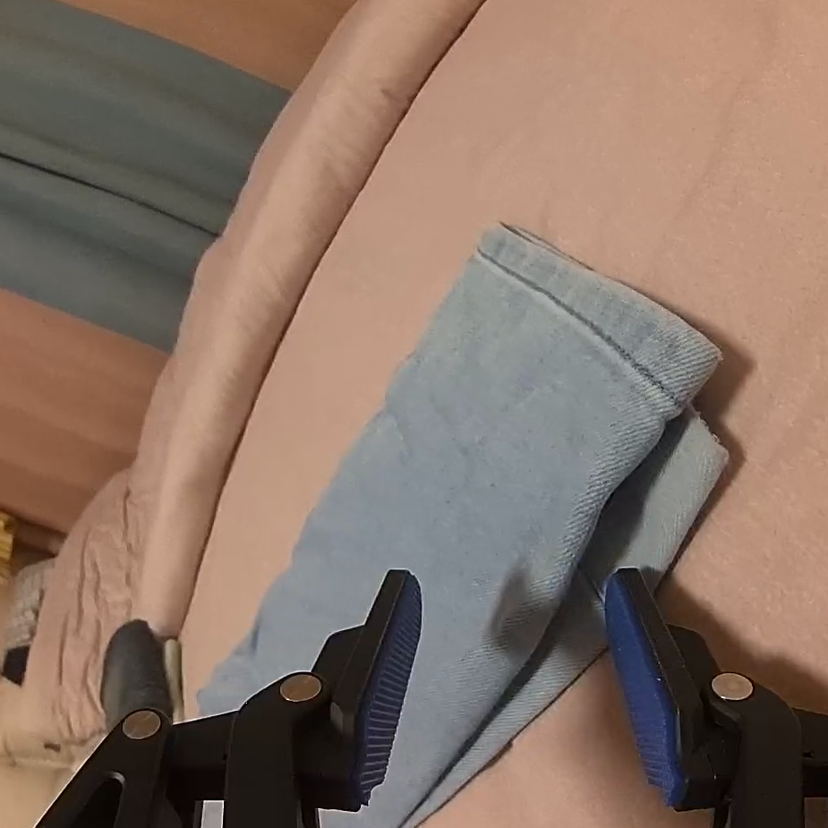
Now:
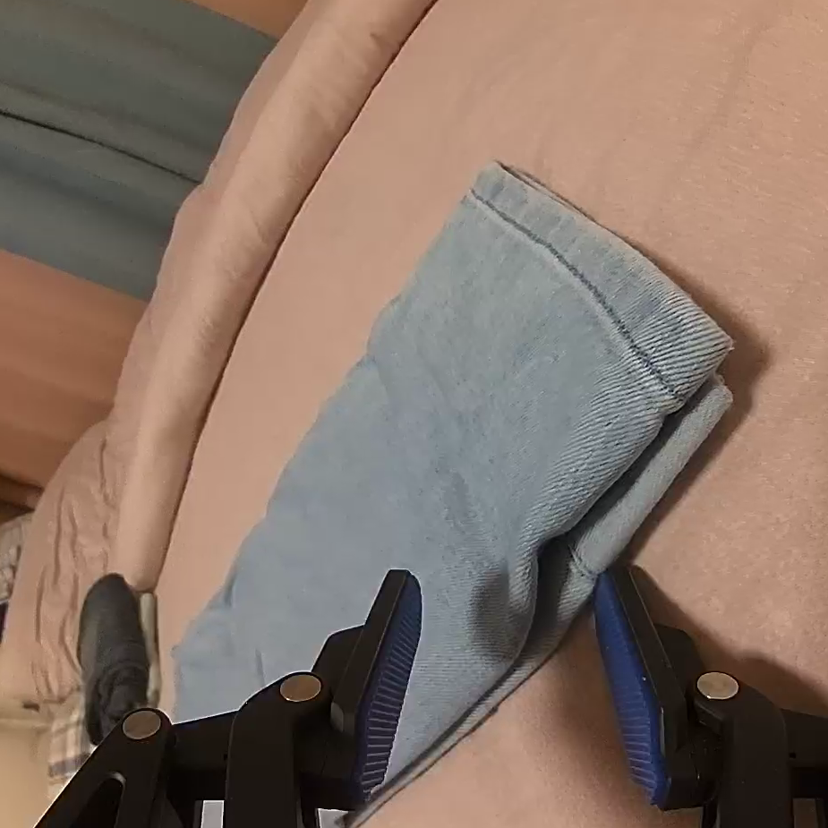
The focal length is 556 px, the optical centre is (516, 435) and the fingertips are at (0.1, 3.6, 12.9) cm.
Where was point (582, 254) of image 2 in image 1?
[578, 296]
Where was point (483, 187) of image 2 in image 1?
[487, 245]
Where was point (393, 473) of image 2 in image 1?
[409, 511]
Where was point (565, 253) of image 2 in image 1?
[562, 297]
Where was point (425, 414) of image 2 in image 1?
[437, 452]
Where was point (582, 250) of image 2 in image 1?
[578, 292]
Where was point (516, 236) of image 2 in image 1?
[518, 286]
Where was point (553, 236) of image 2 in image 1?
[552, 284]
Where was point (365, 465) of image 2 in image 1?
[384, 507]
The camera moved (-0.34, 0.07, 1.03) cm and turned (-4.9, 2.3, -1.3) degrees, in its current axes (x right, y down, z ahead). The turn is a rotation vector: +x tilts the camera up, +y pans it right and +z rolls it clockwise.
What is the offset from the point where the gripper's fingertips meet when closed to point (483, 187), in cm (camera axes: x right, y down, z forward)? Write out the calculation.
Match in image 1: (487, 245)
Lens distortion: too large to triangulate
Depth ≈ 19.3 cm
Right of the camera ≈ -1.2 cm
Down from the camera ≈ -9.3 cm
Offset = (right, down, depth) - fingertips = (-1.2, -9.3, 19.3) - (0.1, 3.6, 12.9) = (-1.3, -12.9, 6.4) cm
Between the fingers? no
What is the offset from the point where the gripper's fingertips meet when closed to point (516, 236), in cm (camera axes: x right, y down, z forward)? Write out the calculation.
Match in image 1: (518, 286)
Lens distortion: too large to triangulate
Depth ≈ 16.5 cm
Right of the camera ≈ 0.0 cm
Down from the camera ≈ -6.2 cm
Offset = (right, down, depth) - fingertips = (0.0, -6.2, 16.5) - (0.1, 3.6, 12.9) = (-0.1, -9.8, 3.6) cm
Between the fingers? no
